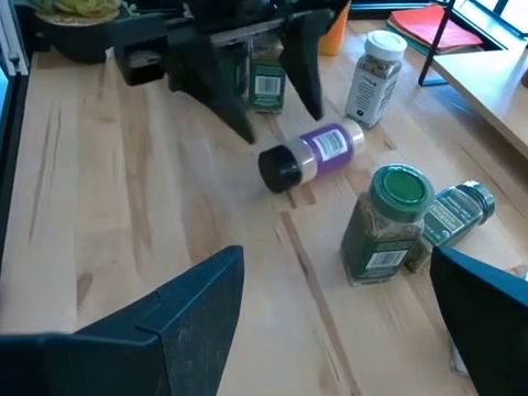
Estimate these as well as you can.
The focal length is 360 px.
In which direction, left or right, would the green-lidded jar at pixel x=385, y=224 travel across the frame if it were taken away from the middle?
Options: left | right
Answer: right
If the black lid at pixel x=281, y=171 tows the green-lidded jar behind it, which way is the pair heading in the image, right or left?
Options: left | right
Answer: left
